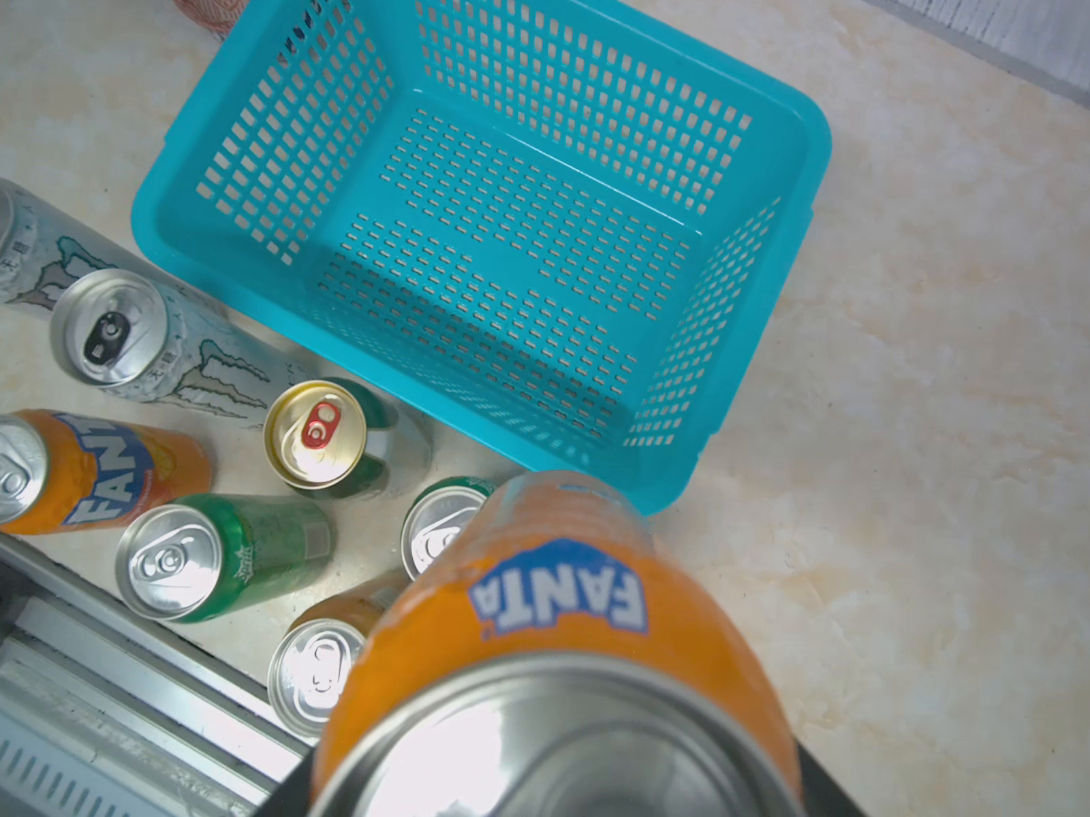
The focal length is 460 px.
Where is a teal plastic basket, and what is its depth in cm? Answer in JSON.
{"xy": [500, 197], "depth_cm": 37.6}
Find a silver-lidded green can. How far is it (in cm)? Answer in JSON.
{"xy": [214, 554], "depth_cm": 23.8}
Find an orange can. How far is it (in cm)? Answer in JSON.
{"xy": [37, 472], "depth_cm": 23.9}
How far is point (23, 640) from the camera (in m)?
0.34
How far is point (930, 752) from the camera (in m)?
0.33
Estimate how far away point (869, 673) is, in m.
0.34
